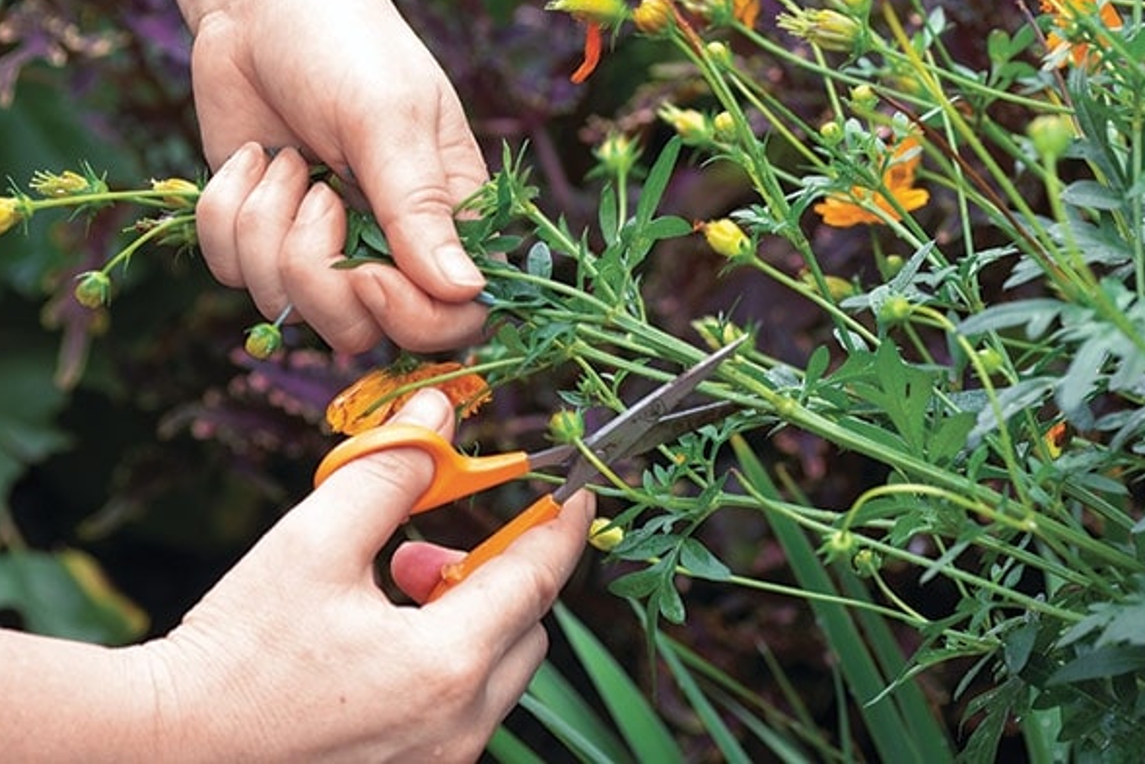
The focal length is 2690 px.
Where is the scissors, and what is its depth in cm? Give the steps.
Location: (510, 467)
Edges: (315, 483), (739, 405)
Span in the image = √((739 - 315)² + (483 - 405)²) = 431 px
Actual span ≈ 13.5 cm
Depth = focal length · actual span / span in the image = 2690 · 13.5 / 431 = 84.3 cm
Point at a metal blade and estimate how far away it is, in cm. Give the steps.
Location: (648, 420)
Edges: (555, 494), (745, 341)
Span in the image = √((745 - 555)² + (494 - 341)²) = 244 px
Actual span ≈ 7.6 cm
Depth = focal length · actual span / span in the image = 2690 · 7.6 / 244 = 83.8 cm
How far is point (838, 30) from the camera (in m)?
0.772
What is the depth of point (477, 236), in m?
0.835
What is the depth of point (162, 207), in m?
0.854
